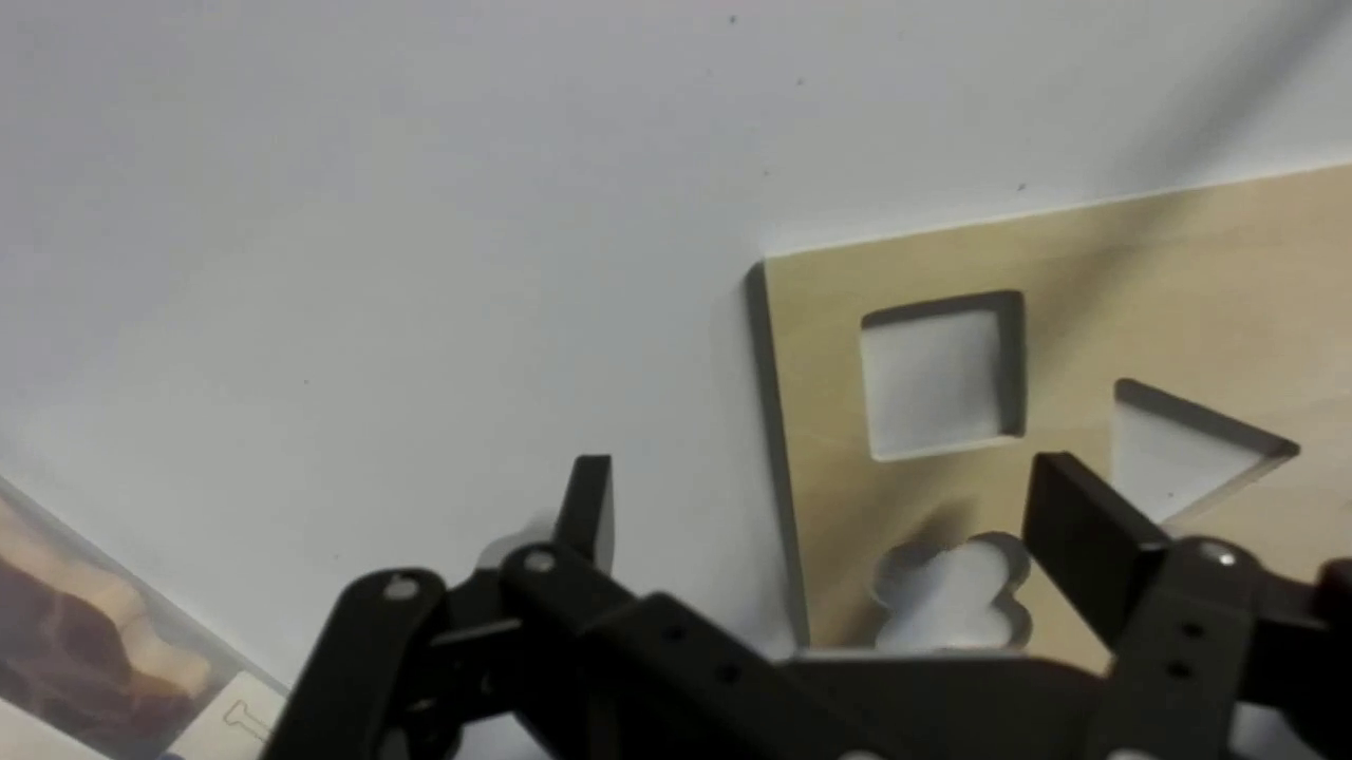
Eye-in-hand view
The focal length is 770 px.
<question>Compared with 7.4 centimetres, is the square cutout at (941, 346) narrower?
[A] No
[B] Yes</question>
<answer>[B]</answer>
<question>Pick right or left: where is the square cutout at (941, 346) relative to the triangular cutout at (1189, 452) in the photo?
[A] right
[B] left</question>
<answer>[B]</answer>
